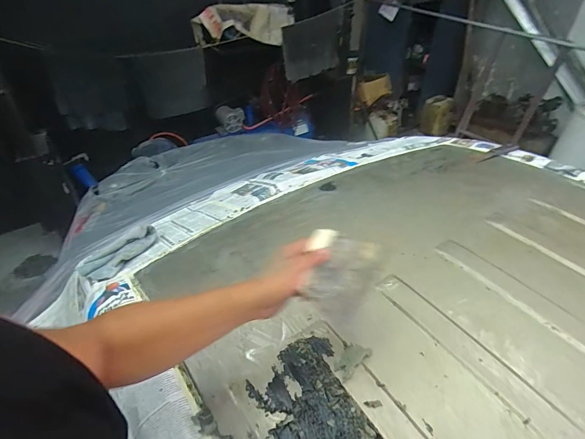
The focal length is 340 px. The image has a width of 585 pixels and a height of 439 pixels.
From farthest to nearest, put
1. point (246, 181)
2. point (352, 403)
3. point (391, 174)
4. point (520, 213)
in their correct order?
1. point (246, 181)
2. point (391, 174)
3. point (520, 213)
4. point (352, 403)

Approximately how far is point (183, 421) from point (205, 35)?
2730mm

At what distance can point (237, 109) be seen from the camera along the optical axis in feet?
9.129

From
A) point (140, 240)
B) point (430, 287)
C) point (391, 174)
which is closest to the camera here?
point (430, 287)

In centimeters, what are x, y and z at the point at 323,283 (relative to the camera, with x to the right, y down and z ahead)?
(4.3, 8.8, 46.5)

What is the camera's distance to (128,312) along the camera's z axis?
40.6 cm

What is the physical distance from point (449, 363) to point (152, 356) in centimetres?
39.1

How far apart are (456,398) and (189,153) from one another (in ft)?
6.586

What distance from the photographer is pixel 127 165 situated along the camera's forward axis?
6.990 ft

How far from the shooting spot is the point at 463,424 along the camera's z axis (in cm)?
40.7

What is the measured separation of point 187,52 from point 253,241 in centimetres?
199.4

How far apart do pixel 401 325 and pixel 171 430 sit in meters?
0.348

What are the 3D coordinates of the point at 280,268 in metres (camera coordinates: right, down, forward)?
(-0.016, 0.064, 0.444)

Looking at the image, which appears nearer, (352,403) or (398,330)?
(352,403)

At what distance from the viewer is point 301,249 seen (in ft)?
1.555

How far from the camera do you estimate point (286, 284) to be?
0.444m

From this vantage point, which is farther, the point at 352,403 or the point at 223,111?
the point at 223,111

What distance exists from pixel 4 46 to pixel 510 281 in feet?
8.781

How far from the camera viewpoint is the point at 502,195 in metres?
0.763

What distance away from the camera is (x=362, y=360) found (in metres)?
0.475

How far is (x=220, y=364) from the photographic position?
19.95 inches

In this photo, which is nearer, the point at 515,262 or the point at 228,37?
the point at 515,262

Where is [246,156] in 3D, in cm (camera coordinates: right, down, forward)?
(-25.5, -34.5, 185.6)
